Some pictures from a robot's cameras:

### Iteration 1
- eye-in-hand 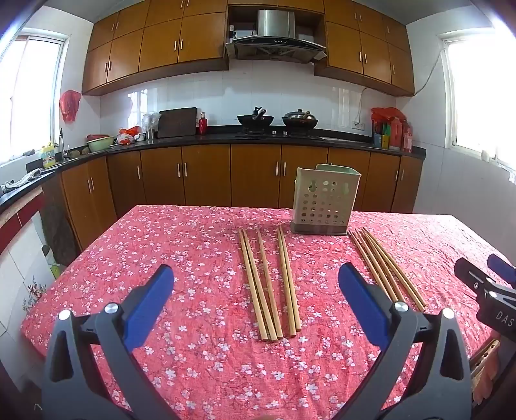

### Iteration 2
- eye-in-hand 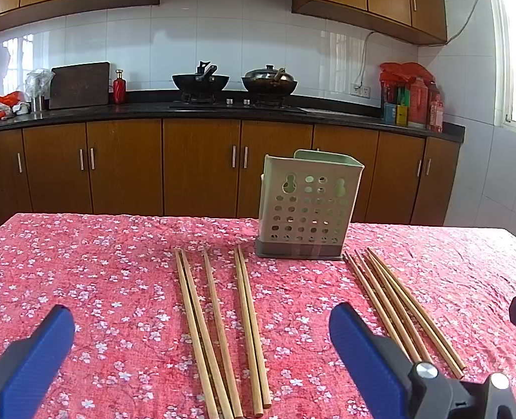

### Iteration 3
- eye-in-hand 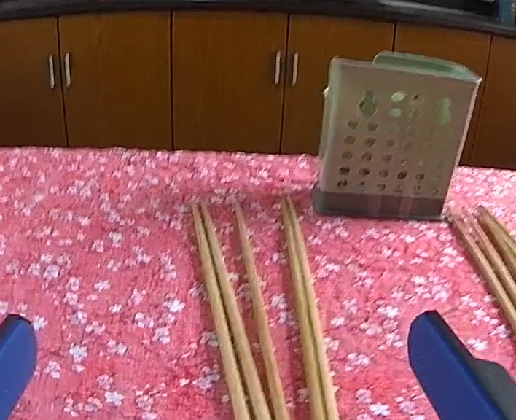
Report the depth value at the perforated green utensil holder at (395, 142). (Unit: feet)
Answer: About 1.2 ft.
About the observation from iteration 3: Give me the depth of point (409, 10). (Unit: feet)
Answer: That's 4.8 ft.
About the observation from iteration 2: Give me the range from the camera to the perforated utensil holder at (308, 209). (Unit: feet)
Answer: Close to 1.3 ft.
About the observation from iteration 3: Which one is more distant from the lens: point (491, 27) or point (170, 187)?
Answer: The farther one is point (491, 27).
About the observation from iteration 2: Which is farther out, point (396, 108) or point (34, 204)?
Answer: point (396, 108)
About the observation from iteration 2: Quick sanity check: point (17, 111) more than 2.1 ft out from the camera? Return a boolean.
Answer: True
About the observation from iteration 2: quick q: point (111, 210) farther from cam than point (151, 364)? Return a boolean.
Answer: True
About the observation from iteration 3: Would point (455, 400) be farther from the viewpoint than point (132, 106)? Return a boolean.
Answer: False
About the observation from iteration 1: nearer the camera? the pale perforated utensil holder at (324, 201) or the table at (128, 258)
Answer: It's the table.
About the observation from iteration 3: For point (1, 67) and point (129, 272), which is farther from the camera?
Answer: That's point (1, 67).
